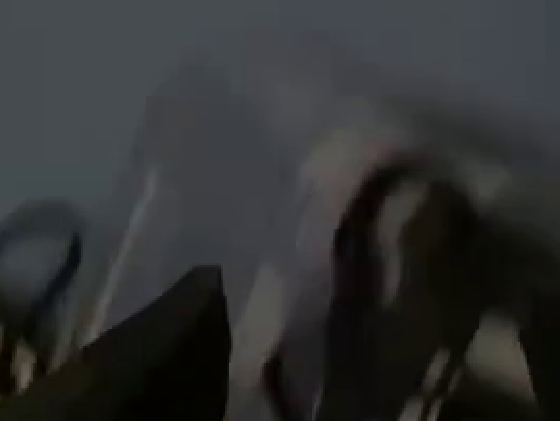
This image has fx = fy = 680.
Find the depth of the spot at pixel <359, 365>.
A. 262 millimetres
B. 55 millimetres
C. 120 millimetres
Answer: A. 262 millimetres
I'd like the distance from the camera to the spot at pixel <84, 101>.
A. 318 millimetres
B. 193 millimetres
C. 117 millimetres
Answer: A. 318 millimetres
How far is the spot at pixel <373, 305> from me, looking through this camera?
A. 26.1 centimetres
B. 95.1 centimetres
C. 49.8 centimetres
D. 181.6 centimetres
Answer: A. 26.1 centimetres
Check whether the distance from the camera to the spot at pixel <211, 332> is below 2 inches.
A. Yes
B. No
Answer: B. No
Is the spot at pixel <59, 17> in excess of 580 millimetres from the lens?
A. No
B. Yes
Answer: A. No
